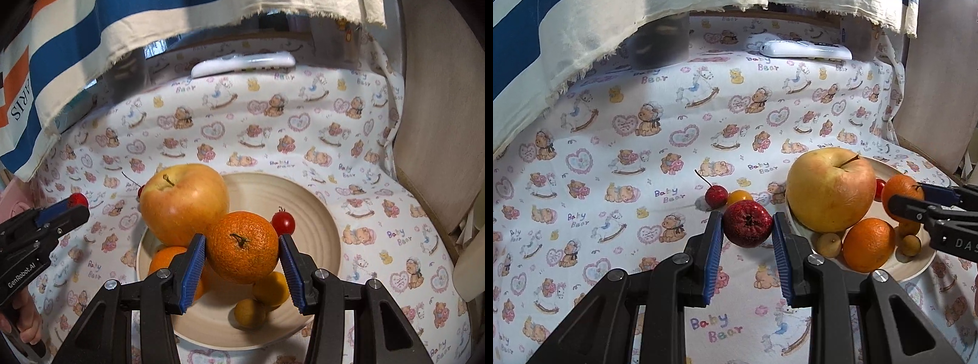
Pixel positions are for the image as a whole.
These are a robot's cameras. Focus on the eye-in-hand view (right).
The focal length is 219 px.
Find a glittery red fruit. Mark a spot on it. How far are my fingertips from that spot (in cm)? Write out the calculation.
Where the fingertips would meet: at (744, 217), depth: about 13.1 cm
Glittery red fruit: at (748, 224), depth: about 11.2 cm
Forward = object depth - fingertip depth = 11.2 - 13.1 = -1.9 cm
Right of the fingertips: about 0.2 cm
Down from the fingertips: about -0.2 cm
Total distance = sqrt(forward^2 + right^2 + down^2) = sqrt((-1.9)^2 + 0.2^2 + (-0.2)^2) = 1.9 cm
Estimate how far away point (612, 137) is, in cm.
20.4
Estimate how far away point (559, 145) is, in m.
0.177
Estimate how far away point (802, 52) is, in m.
0.255
